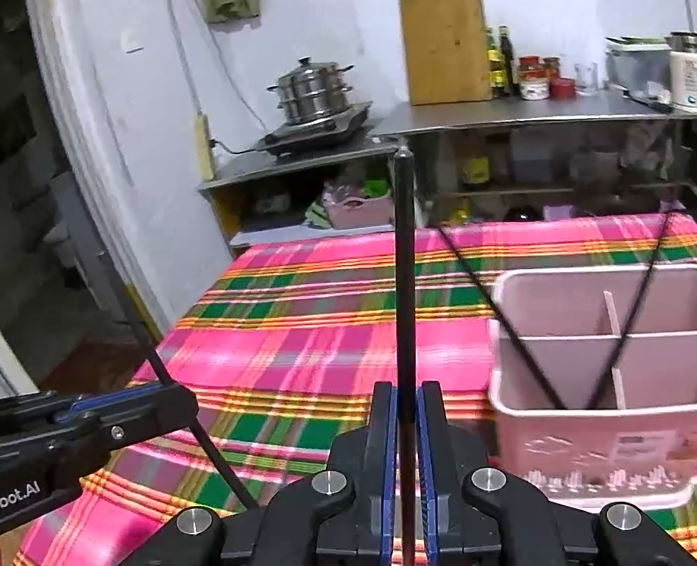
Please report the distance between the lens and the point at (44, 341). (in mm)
Estimated at 2370 millimetres.
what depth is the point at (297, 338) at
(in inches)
20.3 inches, roughly.
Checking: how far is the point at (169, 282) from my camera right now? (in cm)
Maybe 144.3 centimetres.
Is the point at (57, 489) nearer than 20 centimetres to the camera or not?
Yes
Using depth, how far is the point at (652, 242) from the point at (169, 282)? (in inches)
roughly 55.8 inches
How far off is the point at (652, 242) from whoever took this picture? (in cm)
Around 48.6 centimetres.
